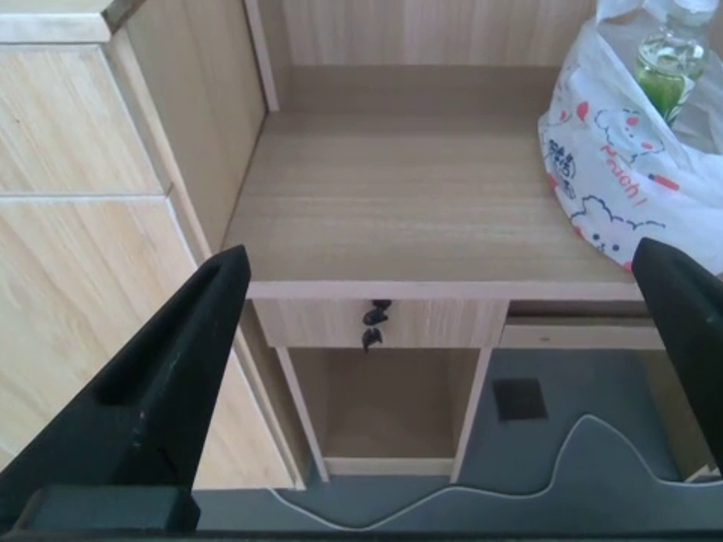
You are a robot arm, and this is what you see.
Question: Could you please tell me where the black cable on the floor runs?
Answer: The cable running across the floor is actually white, not black.

Question: What distance is pixel x=579, y=322 from the camera at? [cm] Answer in JSON.
Answer: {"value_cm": 52.4}

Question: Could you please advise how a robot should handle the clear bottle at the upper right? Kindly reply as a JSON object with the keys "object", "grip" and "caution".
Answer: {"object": "clear bottle", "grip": "hold it gently around the body and keep it upright", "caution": "move the surrounding plastic aside first so it does not snag, and avoid squeezing hard in case it is glass"}

Question: distance from the spot at x=374, y=319 to pixel x=579, y=98? [cm] Answer in JSON.
Answer: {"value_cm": 30.9}

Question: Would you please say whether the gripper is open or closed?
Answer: It is open.

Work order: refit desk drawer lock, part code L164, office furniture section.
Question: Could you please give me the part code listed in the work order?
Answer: L164

Question: Where along the depth axis is the spot at x=374, y=319, counting from the camera? [cm] Answer in JSON.
Answer: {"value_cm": 51.0}

Question: Check whether pixel x=506, y=205 lies at a greater depth than pixel x=630, y=77. Answer in JSON.
Answer: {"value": true}

